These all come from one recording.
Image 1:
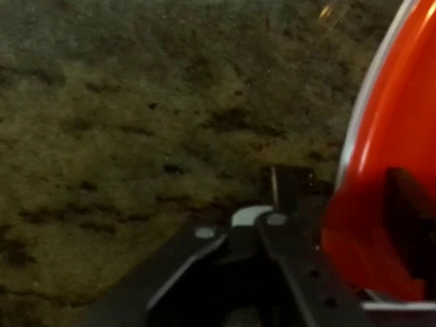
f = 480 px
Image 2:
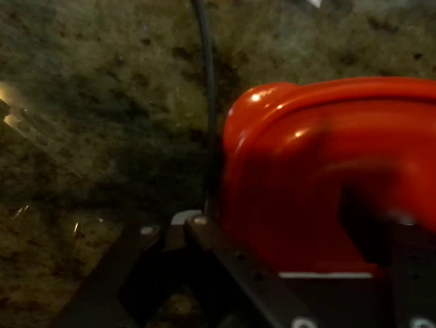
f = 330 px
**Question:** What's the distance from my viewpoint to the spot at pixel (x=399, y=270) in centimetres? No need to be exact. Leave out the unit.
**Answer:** 9

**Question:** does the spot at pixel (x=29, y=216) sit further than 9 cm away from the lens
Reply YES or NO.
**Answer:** YES

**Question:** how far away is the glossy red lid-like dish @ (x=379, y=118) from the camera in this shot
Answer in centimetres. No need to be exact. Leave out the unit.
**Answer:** 15

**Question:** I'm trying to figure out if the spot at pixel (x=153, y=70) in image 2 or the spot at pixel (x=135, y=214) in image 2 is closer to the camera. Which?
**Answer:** spot at pixel (x=153, y=70) in image 2

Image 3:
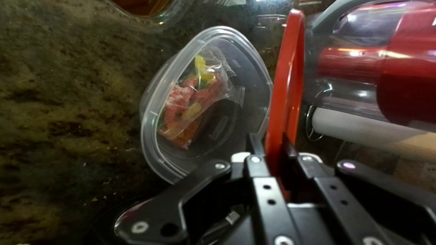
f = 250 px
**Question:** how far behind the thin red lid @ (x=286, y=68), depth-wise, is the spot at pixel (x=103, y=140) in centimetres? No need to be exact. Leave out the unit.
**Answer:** 13

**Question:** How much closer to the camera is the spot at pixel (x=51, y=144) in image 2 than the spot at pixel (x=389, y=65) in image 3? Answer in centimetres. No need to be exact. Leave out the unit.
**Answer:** 16

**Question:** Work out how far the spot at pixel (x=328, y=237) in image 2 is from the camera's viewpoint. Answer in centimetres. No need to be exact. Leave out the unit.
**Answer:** 18

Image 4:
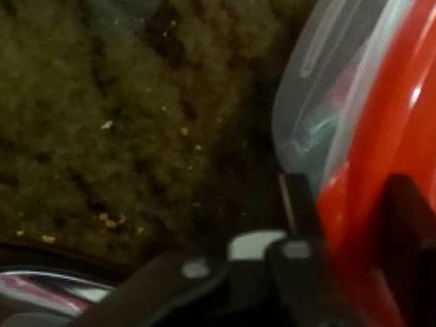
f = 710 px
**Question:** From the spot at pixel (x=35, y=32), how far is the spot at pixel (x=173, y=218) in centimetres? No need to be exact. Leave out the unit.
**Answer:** 8

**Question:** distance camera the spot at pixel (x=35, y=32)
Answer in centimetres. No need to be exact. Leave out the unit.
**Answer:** 23

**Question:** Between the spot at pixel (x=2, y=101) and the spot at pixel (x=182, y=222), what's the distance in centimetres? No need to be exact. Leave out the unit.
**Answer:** 8

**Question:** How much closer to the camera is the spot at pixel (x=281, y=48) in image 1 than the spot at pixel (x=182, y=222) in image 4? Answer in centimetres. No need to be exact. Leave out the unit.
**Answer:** 4

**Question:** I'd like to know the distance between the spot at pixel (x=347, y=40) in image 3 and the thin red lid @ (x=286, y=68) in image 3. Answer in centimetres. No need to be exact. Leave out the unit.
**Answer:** 29

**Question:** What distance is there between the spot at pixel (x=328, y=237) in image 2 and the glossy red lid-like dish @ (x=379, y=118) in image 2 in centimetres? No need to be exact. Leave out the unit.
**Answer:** 7

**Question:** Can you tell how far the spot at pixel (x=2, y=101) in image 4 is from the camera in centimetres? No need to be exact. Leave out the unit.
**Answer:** 23

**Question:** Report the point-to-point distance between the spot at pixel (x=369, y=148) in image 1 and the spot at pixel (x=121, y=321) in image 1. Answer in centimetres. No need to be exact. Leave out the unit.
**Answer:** 9

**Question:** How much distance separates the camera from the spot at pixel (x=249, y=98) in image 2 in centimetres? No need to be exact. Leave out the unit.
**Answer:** 15

